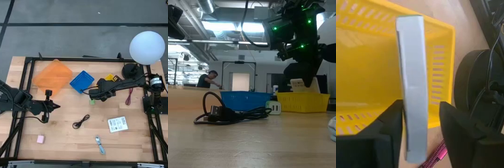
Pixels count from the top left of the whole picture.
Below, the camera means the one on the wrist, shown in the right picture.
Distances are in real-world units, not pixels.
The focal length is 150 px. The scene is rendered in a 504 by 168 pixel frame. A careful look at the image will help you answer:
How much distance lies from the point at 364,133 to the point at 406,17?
0.057 m

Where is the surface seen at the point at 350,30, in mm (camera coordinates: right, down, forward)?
(-72, -55, 153)

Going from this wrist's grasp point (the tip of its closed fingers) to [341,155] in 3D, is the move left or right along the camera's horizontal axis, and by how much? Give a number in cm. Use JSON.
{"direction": "left", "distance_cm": 2.2}

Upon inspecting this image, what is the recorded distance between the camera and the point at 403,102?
0.086 meters

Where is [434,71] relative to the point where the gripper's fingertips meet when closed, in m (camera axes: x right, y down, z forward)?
(0.015, -0.035, 0.086)

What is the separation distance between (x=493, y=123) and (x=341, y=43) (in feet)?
1.177

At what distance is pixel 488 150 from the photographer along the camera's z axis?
5.3 centimetres

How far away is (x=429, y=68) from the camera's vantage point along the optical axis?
0.199 meters

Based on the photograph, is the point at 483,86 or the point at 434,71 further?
the point at 483,86

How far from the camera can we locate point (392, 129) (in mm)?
64

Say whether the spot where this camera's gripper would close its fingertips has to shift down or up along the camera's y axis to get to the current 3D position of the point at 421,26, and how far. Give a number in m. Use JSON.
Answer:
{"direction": "up", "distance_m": 0.048}

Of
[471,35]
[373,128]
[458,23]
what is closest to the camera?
[373,128]

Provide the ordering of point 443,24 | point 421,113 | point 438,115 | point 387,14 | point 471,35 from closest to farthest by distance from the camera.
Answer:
point 421,113 → point 387,14 → point 443,24 → point 438,115 → point 471,35

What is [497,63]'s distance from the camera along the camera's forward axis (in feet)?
1.064

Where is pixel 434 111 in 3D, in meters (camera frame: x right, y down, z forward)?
(0.018, 0.034, 0.191)

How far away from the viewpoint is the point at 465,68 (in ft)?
0.913

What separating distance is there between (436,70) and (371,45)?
0.084 metres

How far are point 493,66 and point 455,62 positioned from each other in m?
0.084

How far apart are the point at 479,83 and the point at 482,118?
0.238ft

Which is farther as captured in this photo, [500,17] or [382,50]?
[500,17]

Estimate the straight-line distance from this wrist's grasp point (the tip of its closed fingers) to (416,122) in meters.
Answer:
0.023

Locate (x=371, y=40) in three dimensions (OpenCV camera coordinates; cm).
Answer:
(-5.5, -4.9, 16.9)

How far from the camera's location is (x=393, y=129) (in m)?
0.065

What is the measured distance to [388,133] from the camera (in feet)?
0.201

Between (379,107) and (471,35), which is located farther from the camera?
(471,35)

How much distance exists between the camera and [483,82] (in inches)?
11.56

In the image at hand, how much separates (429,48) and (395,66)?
0.048m
